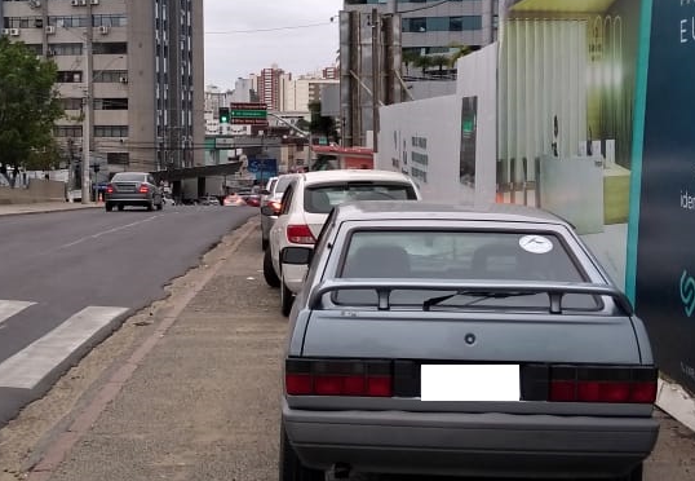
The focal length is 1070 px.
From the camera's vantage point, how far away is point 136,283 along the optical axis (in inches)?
583

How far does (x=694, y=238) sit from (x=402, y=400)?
2907 mm

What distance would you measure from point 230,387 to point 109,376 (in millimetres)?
1069

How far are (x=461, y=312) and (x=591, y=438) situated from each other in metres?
0.75

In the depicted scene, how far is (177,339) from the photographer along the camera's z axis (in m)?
10.2

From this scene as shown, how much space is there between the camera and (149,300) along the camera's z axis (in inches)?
519

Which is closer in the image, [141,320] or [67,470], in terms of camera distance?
[67,470]

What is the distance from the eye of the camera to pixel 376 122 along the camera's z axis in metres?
34.1

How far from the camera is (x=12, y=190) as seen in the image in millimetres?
56018

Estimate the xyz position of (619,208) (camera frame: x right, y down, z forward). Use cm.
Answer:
(203, -24, 805)

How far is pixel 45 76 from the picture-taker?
58136 millimetres

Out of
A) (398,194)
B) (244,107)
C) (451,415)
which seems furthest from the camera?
(244,107)

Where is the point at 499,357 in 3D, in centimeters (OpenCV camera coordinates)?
(64, 49, 454)

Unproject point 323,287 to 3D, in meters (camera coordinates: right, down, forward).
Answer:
(-0.11, 0.21, 4.83)

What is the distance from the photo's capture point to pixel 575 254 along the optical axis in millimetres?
5290

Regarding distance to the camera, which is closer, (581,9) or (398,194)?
(581,9)

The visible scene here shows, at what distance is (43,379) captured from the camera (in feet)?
27.8

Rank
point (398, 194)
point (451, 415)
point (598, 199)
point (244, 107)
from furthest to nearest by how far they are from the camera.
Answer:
1. point (244, 107)
2. point (398, 194)
3. point (598, 199)
4. point (451, 415)

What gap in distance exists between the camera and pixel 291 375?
4.63 meters

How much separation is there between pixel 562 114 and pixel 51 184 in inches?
2346

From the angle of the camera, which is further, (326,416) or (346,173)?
(346,173)

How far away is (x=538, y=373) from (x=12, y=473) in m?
3.10

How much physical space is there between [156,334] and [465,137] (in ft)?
22.8
